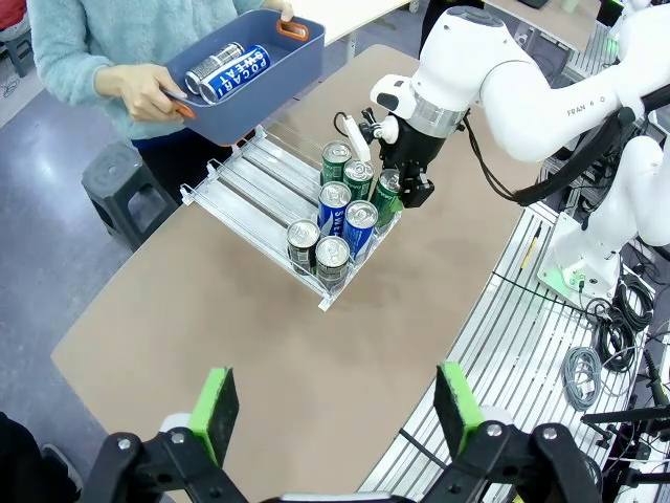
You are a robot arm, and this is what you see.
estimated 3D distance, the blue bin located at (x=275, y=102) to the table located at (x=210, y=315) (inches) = 15.5
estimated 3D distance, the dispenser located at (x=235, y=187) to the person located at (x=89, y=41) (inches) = 17.5
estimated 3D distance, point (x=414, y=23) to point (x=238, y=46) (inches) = 106.0
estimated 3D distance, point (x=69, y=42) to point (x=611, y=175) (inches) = 96.3
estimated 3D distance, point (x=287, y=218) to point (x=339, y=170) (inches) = 6.0
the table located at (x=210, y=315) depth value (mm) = 644
